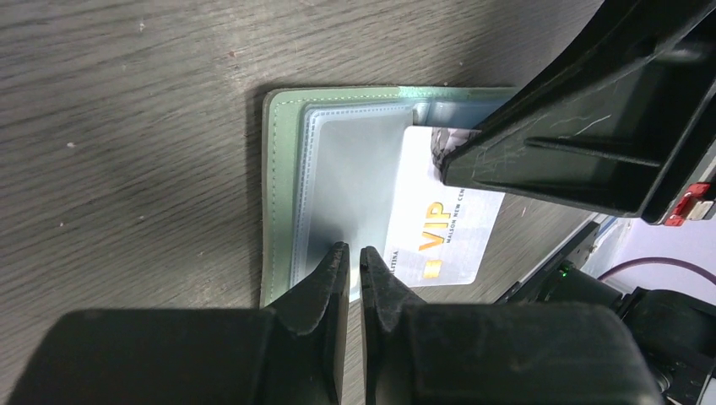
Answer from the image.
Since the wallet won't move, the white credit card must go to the left in the image to meet it.
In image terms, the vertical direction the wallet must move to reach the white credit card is down.
